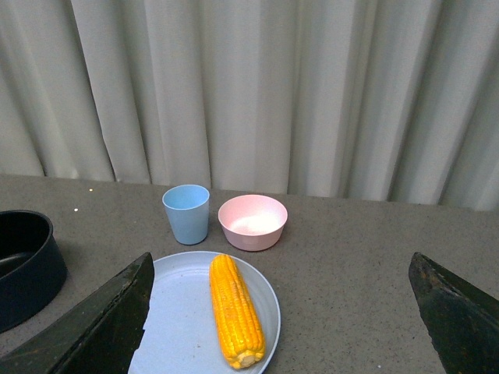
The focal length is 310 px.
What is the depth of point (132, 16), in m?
0.554
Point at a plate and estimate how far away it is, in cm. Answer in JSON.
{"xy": [179, 343], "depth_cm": 37.5}
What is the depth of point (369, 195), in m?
0.681
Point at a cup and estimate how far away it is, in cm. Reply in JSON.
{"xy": [185, 202], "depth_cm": 55.1}
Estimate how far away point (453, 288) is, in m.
0.080
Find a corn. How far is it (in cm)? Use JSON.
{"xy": [242, 339], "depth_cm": 33.0}
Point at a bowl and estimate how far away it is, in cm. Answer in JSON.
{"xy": [252, 220], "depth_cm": 58.7}
